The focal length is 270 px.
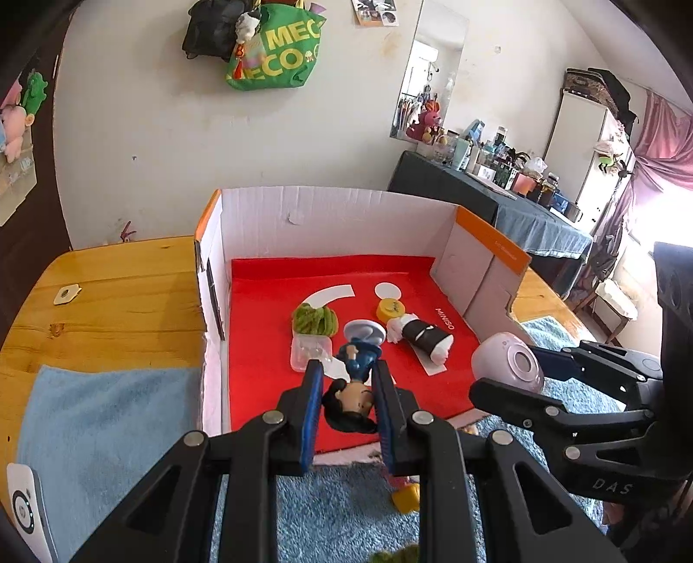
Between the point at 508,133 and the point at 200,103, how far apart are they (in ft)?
5.542

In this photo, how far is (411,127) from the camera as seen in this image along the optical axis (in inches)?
43.65

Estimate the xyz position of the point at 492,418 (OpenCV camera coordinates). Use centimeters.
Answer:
(13.2, 10.7, 19.8)

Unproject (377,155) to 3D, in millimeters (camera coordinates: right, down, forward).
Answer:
(151, -717, 1170)

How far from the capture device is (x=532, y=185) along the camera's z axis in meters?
1.146

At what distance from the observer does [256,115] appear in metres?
0.871

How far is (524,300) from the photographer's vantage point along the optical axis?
1.231 feet

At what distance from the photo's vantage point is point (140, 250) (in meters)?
0.305

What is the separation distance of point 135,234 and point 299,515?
4.700 feet

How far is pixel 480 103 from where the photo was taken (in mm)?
1035

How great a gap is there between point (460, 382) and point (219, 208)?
0.268 meters

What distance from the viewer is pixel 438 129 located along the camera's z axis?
1045 millimetres

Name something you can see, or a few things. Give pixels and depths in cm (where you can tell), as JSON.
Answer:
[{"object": "clear case", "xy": [311, 353]}, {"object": "cardboard box", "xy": [338, 217], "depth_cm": 27.3}, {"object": "small figurine", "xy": [353, 381], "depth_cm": 10.9}, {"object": "black-and-white doll", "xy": [418, 336], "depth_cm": 23.4}]

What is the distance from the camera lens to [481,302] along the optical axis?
10.82 inches

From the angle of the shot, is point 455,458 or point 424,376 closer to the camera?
point 455,458

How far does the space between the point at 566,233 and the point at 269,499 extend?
1494 millimetres

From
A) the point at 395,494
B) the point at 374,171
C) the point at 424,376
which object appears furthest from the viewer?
the point at 374,171

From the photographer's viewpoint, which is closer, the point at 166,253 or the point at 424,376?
the point at 424,376
